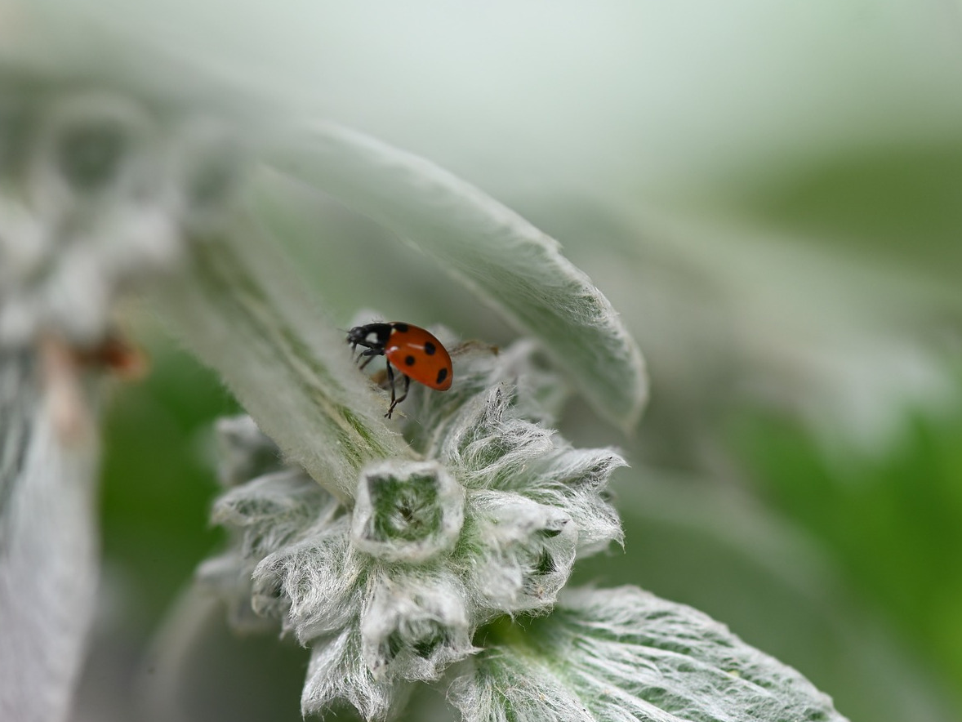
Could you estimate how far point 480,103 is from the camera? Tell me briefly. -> About 13.8 cm.
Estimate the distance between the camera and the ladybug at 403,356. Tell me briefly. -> 13.9 cm or so.
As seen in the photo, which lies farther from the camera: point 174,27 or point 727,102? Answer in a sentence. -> That's point 727,102.
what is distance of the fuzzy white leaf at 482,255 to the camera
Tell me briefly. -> Looks like 12.9 cm.
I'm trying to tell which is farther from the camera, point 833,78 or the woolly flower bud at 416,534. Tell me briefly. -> Looks like point 833,78.
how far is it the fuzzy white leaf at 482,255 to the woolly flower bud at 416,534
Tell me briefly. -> Roughly 1.7 cm in a straight line.
